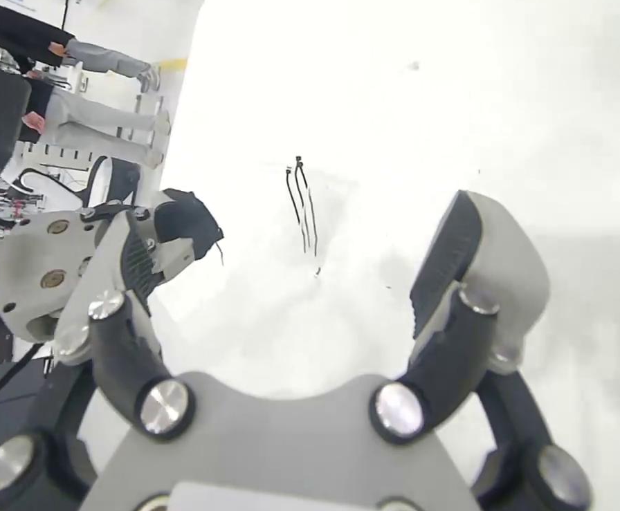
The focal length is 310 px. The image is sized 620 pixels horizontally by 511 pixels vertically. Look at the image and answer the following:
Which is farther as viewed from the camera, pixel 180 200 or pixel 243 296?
pixel 243 296

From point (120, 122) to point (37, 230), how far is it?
239.6 cm

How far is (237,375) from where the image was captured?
39.1 cm

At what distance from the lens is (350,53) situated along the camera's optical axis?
279 mm

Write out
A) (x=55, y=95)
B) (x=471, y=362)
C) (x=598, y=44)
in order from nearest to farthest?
(x=471, y=362)
(x=598, y=44)
(x=55, y=95)

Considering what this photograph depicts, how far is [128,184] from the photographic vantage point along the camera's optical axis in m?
2.67

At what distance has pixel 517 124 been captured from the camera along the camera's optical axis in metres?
0.20

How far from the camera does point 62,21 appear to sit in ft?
13.53

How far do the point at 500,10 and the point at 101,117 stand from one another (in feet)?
8.00

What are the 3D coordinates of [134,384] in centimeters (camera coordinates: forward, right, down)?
(6.9, -3.7, 2.6)

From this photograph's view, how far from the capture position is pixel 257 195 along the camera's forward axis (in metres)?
0.37

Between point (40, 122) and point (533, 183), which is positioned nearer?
point (533, 183)

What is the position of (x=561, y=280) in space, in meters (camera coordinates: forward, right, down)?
(0.191, 0.139, 0.010)

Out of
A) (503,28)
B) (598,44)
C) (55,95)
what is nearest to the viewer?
(598,44)

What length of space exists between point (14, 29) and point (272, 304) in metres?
2.66

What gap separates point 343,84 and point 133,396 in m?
0.30

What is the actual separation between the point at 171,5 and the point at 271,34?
3.04 m

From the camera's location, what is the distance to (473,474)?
230mm

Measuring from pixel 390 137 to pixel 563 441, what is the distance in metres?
0.21

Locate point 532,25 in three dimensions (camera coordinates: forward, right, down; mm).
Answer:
(184, 144, -150)

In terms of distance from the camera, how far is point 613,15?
0.16 metres

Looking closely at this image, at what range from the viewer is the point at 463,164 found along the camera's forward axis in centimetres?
21.8

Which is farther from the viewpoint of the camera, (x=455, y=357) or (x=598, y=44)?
(x=598, y=44)
